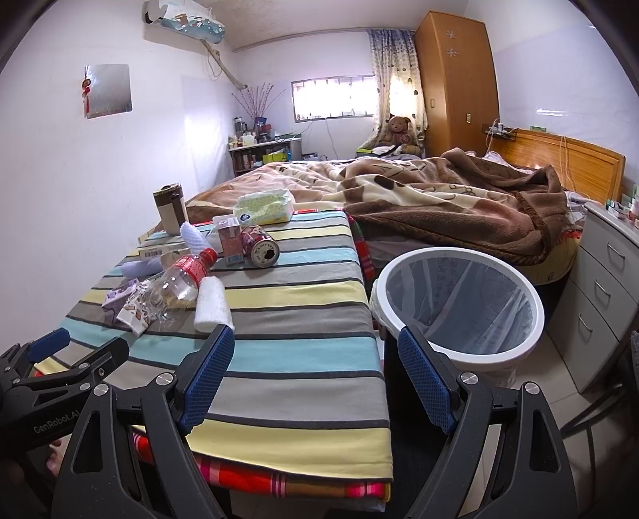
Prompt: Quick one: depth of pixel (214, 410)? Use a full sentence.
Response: The z-distance from the camera to pixel (214, 410) is 7.1 inches.

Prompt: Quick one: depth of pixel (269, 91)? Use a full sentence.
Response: The z-distance from the camera to pixel (269, 91) is 91.1 inches.

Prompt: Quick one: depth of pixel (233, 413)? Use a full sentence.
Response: The z-distance from the camera to pixel (233, 413) is 7.0 inches.

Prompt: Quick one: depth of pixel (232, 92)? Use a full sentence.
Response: The z-distance from the camera to pixel (232, 92) is 86.8 inches.

